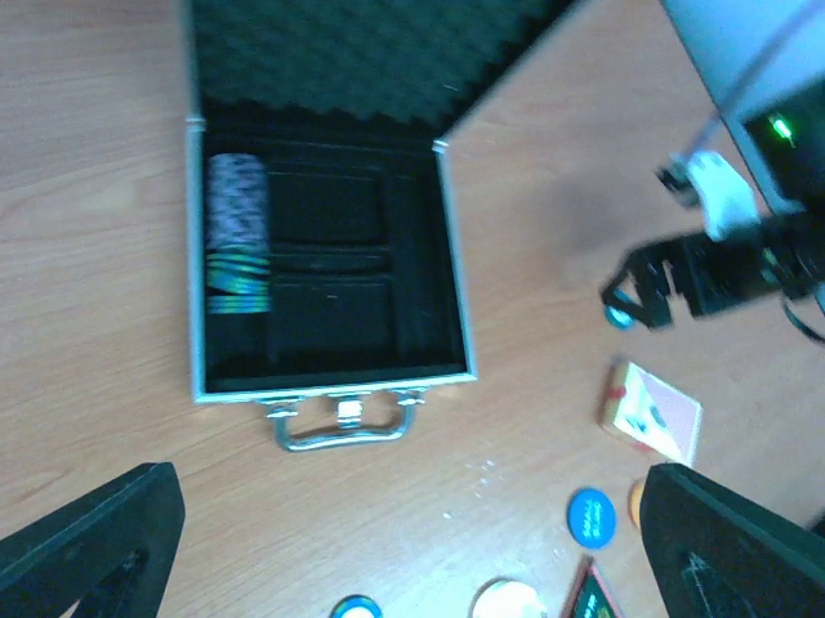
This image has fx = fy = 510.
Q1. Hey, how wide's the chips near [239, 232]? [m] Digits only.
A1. 0.043

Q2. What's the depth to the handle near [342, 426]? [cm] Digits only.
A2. 37.0

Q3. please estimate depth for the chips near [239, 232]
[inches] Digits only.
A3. 13.8

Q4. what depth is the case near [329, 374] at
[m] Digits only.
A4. 0.360

